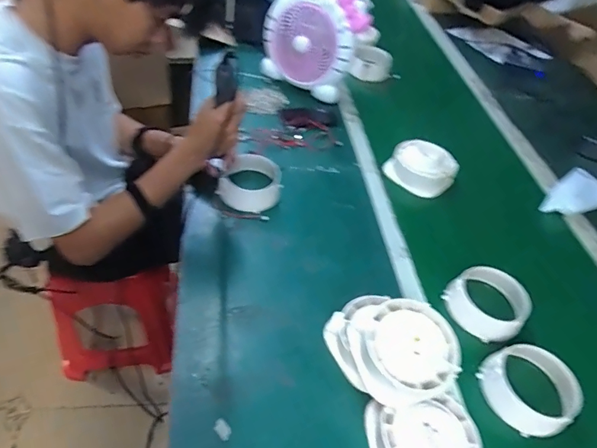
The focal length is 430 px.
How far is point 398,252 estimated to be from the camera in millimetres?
867

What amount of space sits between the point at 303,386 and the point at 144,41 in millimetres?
623

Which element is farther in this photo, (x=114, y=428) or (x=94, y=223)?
(x=114, y=428)

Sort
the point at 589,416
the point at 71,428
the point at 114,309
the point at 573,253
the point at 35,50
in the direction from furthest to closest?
the point at 114,309, the point at 71,428, the point at 573,253, the point at 589,416, the point at 35,50

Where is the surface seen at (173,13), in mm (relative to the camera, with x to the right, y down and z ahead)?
(-206, -347, 691)

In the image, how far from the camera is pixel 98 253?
71.5cm

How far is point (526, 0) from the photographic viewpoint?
1.655 m

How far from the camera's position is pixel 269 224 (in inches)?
34.21

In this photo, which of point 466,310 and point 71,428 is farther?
point 71,428

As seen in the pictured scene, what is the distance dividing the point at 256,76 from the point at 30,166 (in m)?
0.812

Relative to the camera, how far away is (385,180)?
40.77 inches

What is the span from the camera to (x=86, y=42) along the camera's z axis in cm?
71.3

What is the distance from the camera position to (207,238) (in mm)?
828

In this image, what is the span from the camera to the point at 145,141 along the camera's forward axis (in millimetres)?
975

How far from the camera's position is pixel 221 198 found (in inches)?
34.84

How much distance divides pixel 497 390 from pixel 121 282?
853 millimetres

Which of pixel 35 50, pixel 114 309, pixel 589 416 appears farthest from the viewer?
pixel 114 309

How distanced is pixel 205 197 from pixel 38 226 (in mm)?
326

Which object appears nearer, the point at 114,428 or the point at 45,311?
the point at 114,428

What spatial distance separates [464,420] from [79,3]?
81.9 cm

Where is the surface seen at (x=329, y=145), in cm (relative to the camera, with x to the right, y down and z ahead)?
(7.4, -19.5, 107.6)

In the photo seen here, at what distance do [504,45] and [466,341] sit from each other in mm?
1269

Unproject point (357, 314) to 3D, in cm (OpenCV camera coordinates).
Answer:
(9.3, 14.4, 69.1)
